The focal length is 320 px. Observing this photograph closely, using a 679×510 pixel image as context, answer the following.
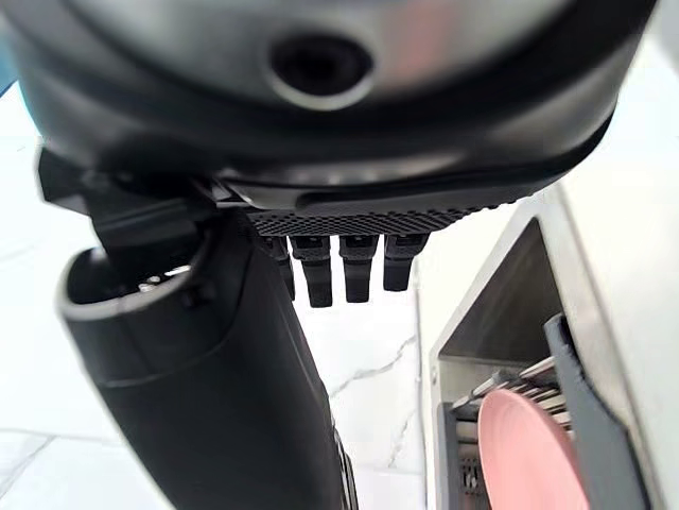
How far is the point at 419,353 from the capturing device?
569 mm

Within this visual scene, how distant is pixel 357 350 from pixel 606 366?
43.2cm

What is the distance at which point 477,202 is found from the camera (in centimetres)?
6.6

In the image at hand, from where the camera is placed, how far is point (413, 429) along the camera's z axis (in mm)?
511

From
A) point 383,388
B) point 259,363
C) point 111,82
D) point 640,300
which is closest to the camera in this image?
point 111,82

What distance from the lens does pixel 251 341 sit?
0.06 meters

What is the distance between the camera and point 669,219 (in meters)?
0.14

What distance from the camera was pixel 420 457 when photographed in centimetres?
49.3

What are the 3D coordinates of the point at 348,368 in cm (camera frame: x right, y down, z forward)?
(1.7, 17.5, 55.0)

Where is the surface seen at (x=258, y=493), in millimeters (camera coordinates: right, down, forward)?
(-18, 50, 71)

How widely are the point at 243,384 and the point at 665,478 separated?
0.576ft

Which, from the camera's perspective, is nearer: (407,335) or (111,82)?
(111,82)

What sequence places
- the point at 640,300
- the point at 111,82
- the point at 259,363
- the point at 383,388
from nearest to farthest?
the point at 111,82 → the point at 259,363 → the point at 640,300 → the point at 383,388

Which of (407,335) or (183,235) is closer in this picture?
(183,235)

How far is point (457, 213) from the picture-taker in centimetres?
7.6

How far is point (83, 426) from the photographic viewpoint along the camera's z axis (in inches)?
18.49

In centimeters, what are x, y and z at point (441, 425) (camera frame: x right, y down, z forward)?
(13.4, 20.5, 41.3)

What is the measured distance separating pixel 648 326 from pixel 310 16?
7.21 inches

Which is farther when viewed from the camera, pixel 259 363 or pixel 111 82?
pixel 259 363

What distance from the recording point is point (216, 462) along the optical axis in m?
0.06

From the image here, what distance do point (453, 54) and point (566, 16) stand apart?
0.01 metres

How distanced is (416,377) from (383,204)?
54.0cm

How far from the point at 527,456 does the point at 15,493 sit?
0.64 metres
